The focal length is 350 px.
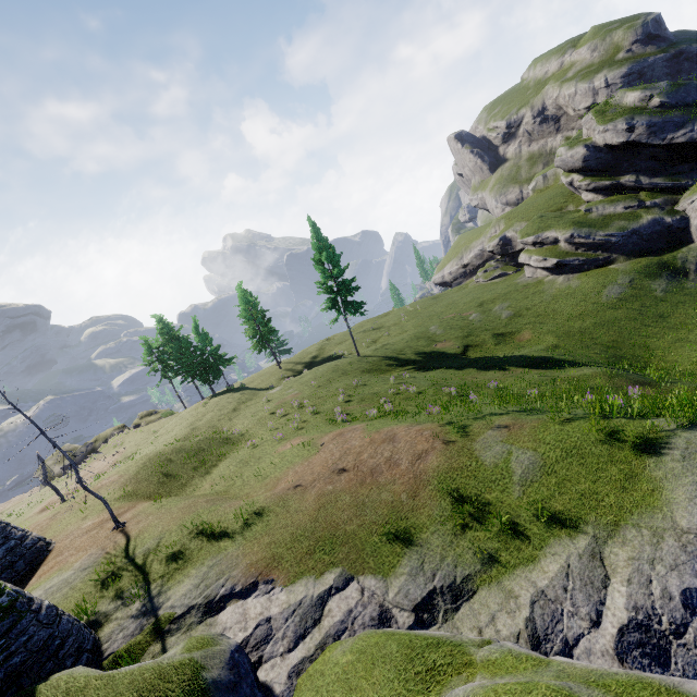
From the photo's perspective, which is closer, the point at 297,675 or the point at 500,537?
the point at 297,675

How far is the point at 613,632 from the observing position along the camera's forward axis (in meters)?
7.28

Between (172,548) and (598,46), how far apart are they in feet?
270

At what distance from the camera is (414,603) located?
9211mm

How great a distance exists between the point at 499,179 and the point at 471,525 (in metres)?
72.6

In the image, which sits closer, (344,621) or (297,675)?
(297,675)

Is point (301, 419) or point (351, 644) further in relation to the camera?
point (301, 419)

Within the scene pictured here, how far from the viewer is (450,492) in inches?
458

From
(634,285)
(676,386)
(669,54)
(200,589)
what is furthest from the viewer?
(669,54)

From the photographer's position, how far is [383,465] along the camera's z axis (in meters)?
13.9

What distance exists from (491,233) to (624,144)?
20.6 meters

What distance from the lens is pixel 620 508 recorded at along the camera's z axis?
884cm

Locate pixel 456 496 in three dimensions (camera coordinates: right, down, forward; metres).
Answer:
(3.55, 4.84, 11.43)

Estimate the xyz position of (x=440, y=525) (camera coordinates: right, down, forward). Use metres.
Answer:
(2.88, 5.54, 10.91)

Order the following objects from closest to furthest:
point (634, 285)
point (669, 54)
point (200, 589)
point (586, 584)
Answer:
point (586, 584) < point (200, 589) < point (634, 285) < point (669, 54)

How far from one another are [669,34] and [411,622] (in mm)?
81506

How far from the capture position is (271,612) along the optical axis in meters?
9.88

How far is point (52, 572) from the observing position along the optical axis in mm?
14461

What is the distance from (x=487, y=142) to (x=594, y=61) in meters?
21.0

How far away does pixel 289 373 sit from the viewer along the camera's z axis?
48844 mm

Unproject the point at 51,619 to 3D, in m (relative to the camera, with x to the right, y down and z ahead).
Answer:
(-8.10, 7.38, 9.51)

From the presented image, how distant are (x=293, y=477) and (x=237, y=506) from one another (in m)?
2.62

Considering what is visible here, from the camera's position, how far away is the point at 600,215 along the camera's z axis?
1471 inches
